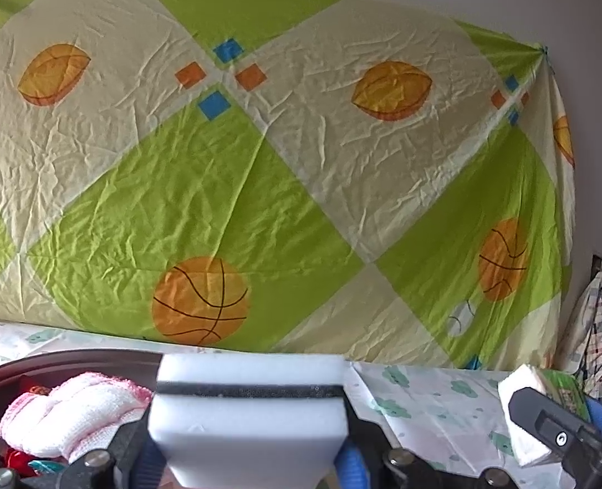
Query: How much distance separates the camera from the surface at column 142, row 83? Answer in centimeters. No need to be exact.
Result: 44 centimeters.
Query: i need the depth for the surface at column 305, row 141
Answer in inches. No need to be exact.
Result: Roughly 19 inches.
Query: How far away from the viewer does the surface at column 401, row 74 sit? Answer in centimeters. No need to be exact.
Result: That's 51 centimeters.
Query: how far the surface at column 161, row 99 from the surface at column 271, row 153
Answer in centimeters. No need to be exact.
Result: Estimated: 18 centimeters.
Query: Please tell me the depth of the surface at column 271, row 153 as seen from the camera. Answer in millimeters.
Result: Roughly 474 millimeters from the viewpoint.
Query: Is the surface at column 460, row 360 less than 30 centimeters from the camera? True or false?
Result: False.
